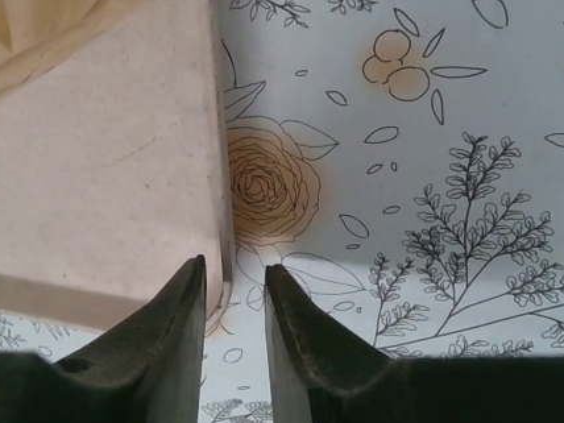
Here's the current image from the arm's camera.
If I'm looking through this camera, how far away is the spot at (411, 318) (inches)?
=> 6.2
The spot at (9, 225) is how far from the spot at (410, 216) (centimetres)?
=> 13.9
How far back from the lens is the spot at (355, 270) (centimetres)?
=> 15.5
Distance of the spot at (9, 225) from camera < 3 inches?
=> No
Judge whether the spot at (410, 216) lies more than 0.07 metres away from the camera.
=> Yes
